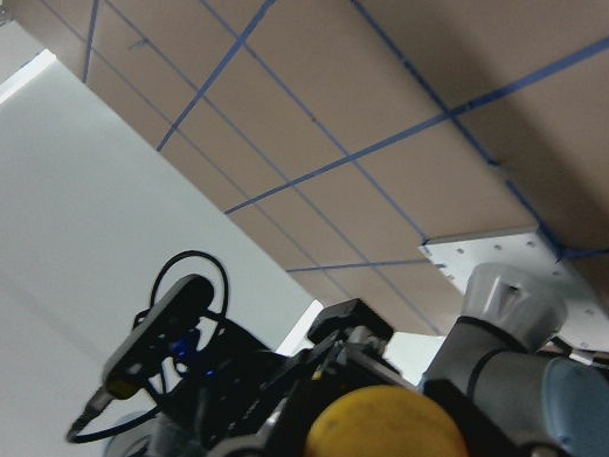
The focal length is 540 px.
In terms of distance to the camera, which is greater: the surface at [45, 367] or the surface at [563, 182]?
Answer:
the surface at [45, 367]
How far is the surface at [475, 319] from me, looking through this camera?
Answer:
76.8 centimeters
Tell me the distance from the viewpoint to the surface at [74, 239].
Answer:
234.3 centimeters
If you measured straight from the surface at [445, 175] to the surface at [390, 448] with a ruler, what would you get?
Answer:
64.7 centimeters
Need depth of the surface at [20, 408] from the camera.
Answer:
220.1 centimeters
How far from the surface at [45, 367] is the surface at [475, 319]?
Answer:
200.3 centimeters
distance the surface at [563, 182] and the surface at [20, 408]
Answer:
226.0 centimeters
